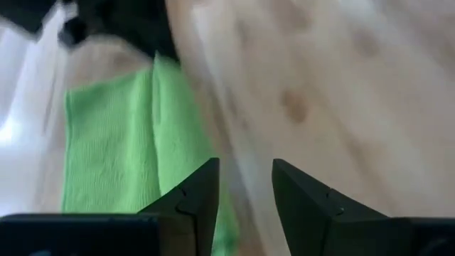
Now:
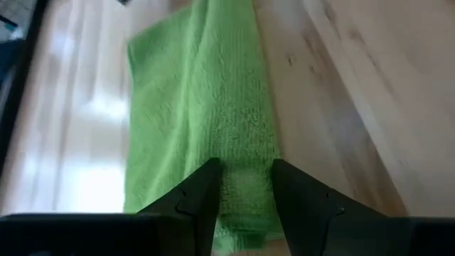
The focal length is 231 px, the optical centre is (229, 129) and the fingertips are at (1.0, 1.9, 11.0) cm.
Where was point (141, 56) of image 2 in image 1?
[80, 108]
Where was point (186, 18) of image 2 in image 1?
[128, 87]
